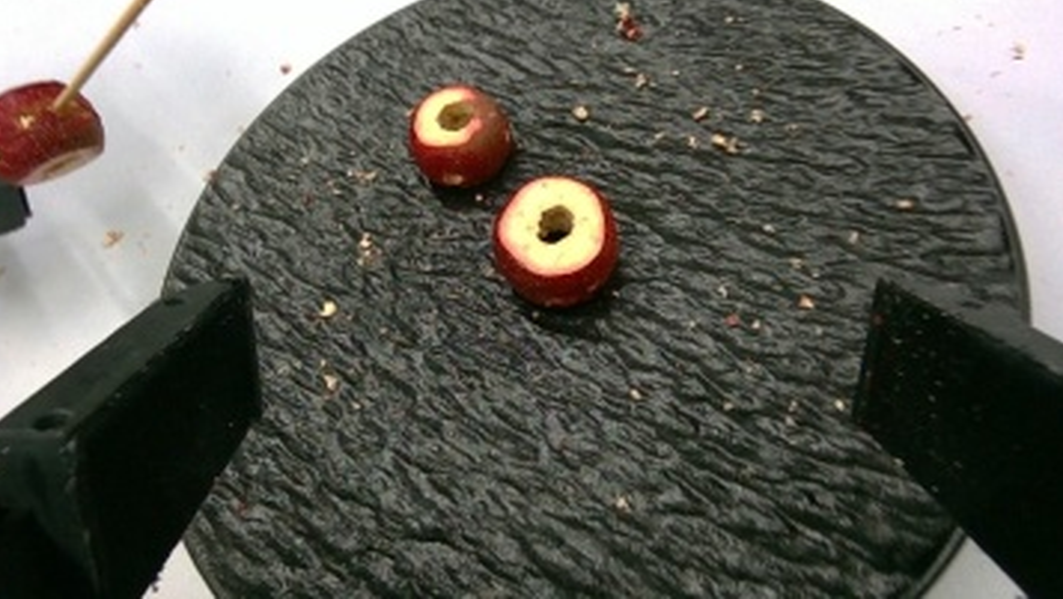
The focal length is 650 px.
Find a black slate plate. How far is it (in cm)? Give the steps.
Pixel: (504, 448)
Edge pixels: (171, 277), (1022, 277)
Size in pixels = 1022 - 171 = 851 px
Physical size: about 20.7 cm
Distance from the camera = focal length * physical size / size in pixels = 650 * 20.7 / 851 = 15.8 cm
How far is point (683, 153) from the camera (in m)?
0.177
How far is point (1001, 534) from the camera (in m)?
0.069
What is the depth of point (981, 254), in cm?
13.2
